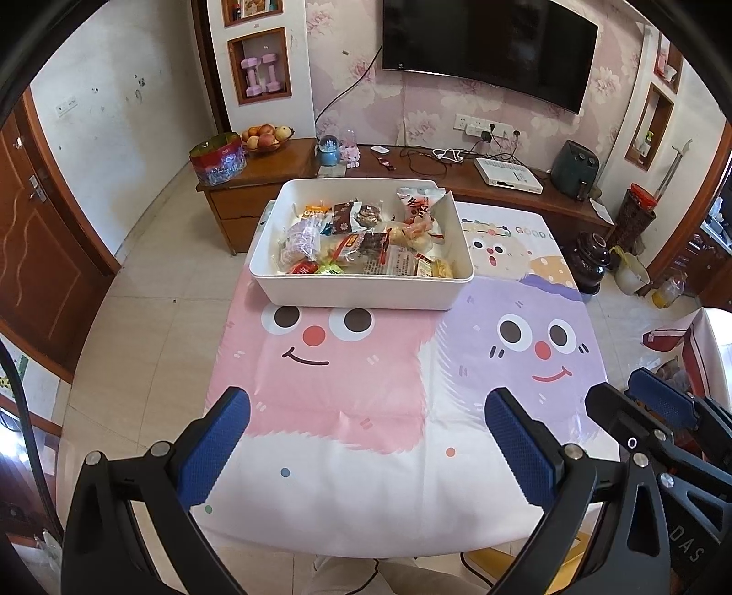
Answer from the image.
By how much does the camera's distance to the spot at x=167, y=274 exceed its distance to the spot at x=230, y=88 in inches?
around 17.0 in

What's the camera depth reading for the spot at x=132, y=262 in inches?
around 57.2 in

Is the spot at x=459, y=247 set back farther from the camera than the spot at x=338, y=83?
nope

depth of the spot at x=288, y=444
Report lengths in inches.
around 12.8 in

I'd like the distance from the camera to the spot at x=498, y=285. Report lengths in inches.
around 17.9 in

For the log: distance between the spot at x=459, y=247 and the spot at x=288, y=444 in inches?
around 14.8 in

